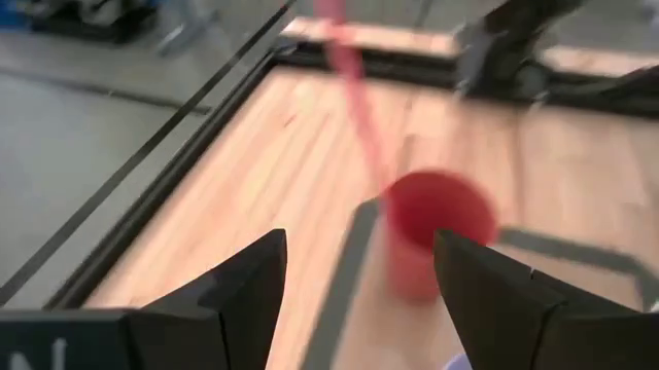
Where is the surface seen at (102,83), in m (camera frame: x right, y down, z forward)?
(-1.470, -0.669, 2.112)

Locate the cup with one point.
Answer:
(432, 231)

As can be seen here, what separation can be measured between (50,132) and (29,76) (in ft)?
2.428

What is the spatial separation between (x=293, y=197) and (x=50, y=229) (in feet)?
4.929

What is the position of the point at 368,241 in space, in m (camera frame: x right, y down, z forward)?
(0.037, 0.055, 0.346)

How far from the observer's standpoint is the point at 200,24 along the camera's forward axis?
256.0cm

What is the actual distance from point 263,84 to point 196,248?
1.008 ft

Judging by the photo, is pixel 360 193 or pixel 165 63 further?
pixel 165 63

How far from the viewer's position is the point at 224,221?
369mm

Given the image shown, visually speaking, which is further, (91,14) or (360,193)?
(91,14)

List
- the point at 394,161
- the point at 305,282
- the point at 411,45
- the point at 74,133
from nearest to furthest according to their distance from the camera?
the point at 305,282
the point at 394,161
the point at 411,45
the point at 74,133

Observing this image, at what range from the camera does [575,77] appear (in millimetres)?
500

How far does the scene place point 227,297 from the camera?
63mm

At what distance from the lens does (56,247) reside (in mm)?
1308

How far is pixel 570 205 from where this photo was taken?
0.369m

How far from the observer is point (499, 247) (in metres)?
0.337

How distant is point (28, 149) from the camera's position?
1709 mm

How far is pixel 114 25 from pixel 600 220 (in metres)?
2.989
